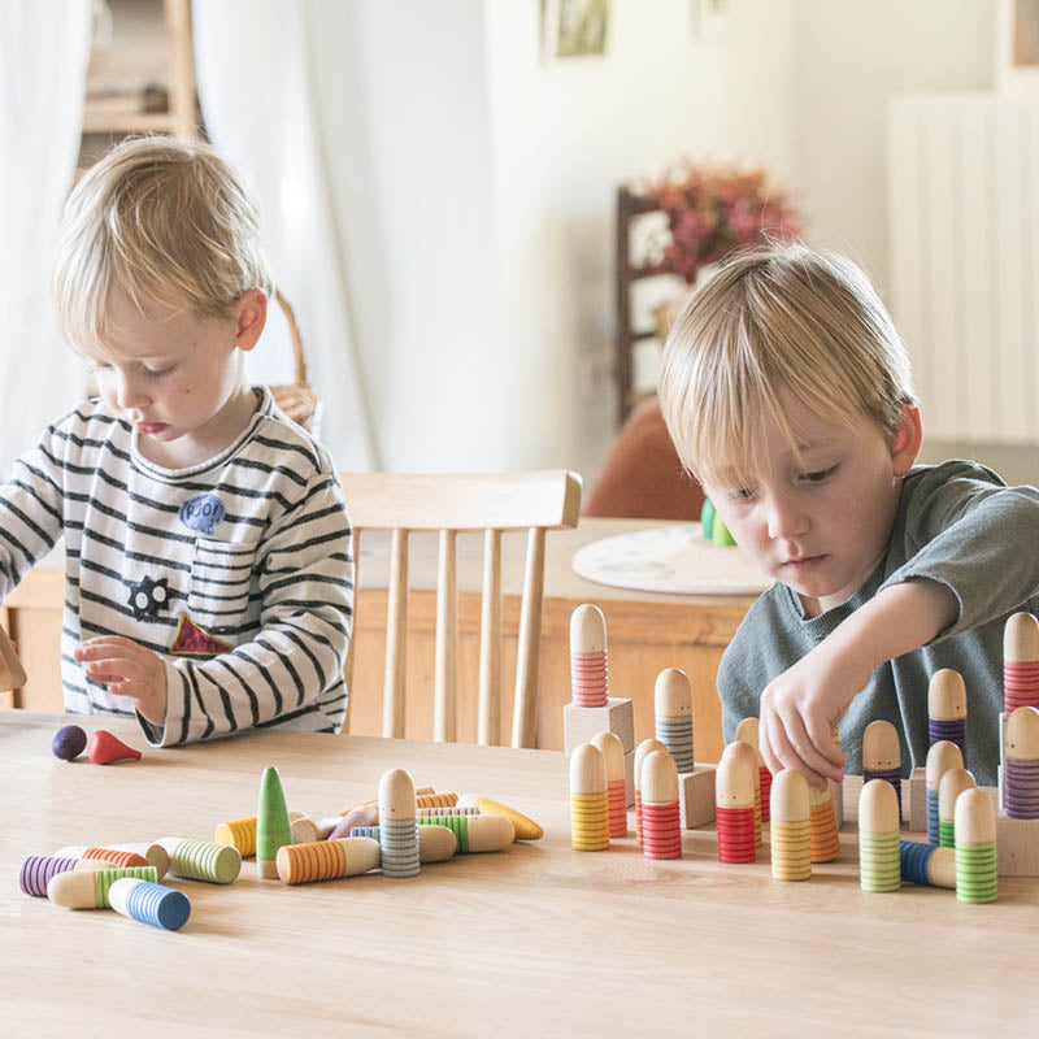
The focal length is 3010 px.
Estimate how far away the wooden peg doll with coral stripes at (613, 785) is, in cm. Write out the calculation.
Opposite edges: (604, 732), (624, 836)
Physical size ≈ 6.0 cm
Apparent size = √((624 − 604)² + (836 − 732)²) = 106 px
Depth = focal length × physical size / apparent size = 3010 × 6.0 / 106 = 170.4 cm
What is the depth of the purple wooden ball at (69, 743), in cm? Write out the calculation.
Opposite edges: (70, 724), (70, 762)
Physical size ≈ 2.4 cm
Apparent size = 762 − 724 = 38 px
Depth = focal length × physical size / apparent size = 3010 × 2.4 / 38 = 190.1 cm
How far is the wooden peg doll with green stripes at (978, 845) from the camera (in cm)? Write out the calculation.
Opposite edges: (975, 786), (977, 903)
Physical size ≈ 6.0 cm
Apparent size = √((977 − 975)² + (903 − 786)²) = 117 px
Depth = focal length × physical size / apparent size = 3010 × 6.0 / 117 = 154.4 cm
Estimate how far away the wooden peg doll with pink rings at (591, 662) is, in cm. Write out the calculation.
Opposite edges: (587, 603), (590, 708)
Physical size ≈ 6.1 cm
Apparent size = √((590 − 587)² + (708 − 603)²) = 105 px
Depth = focal length × physical size / apparent size = 3010 × 6.1 / 105 = 174.9 cm
